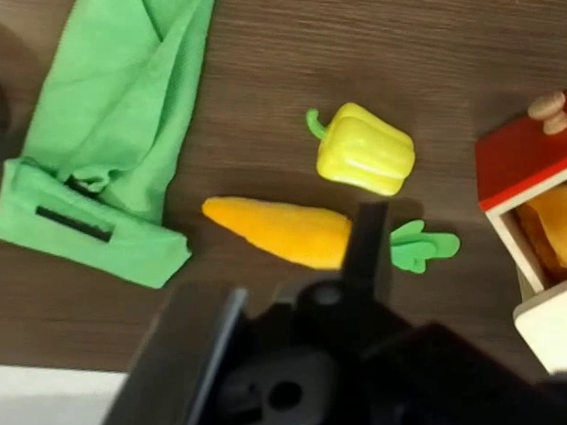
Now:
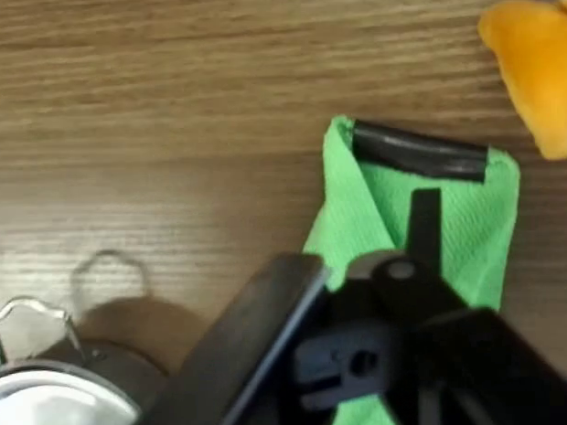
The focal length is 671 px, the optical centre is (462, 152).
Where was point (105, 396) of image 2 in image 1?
out of view
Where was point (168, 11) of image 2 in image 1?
out of view
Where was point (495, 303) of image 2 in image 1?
[203, 40]
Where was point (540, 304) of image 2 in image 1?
[233, 45]
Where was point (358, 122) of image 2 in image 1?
out of view
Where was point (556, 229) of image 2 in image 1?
[243, 0]
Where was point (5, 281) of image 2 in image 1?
out of view
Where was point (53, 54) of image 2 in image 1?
out of view
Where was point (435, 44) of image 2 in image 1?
out of view
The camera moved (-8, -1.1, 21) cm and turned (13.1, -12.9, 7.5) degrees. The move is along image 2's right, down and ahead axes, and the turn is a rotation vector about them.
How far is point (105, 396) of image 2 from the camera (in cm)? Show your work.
Match in image 1: out of view, so can't triangulate
Estimated depth ≈ 27.1 cm
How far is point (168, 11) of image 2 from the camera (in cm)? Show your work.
Match in image 1: out of view, so can't triangulate
Estimated depth ≈ 26.0 cm
